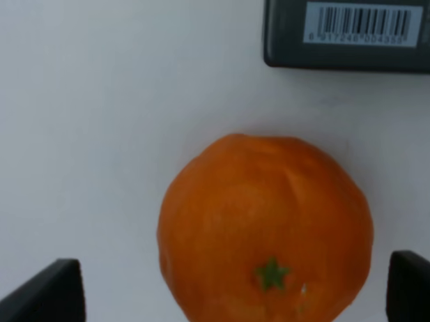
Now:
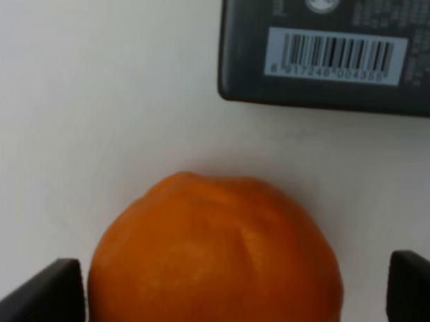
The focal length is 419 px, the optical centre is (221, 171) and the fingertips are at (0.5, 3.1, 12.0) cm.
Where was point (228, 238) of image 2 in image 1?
[277, 180]
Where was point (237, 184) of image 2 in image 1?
[281, 140]
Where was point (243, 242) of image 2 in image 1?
[289, 182]
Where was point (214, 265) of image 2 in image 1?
[266, 201]
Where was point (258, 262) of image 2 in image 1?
[302, 198]
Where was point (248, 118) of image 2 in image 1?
[288, 85]
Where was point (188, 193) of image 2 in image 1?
[241, 148]
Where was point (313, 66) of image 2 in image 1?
[344, 33]
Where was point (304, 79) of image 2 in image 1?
[337, 44]
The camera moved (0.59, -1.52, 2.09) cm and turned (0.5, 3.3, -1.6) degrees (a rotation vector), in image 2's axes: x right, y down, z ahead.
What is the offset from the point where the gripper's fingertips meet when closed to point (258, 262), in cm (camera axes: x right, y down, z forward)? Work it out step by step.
Match in image 1: (302, 198)
Lens distortion: small
With the camera's turn undone = (302, 198) rotated by (-0.5, -3.3, 1.6) degrees = (276, 203)
Disparity in y = 203 - 262 = -59 px
Pixels from centre = 203 - 171 = 32 px
Depth = (focal length × move down - pixels from centre × move ahead) / disparity = (419 × (-1.52) - 32 × 2.09) / (-59) = (-636.88 - 66.88) / (-59) = -703.76 / (-59) = 11.9 cm
Right of the camera = (x - centre x) × depth / focal length = (258 - 221) × 11.9 / 419 = 1.1 cm
Down from the camera = (y - centre y) × depth / focal length = (262 - 171) × 11.9 / 419 = 2.6 cm
Offset = (right, down, depth) - fingertips = (1.1, 2.6, 11.9) - (0.5, 3.1, 12.0) = (0.6, -0.5, -0.1) cm
If I closed now, would that point be between the fingertips? yes
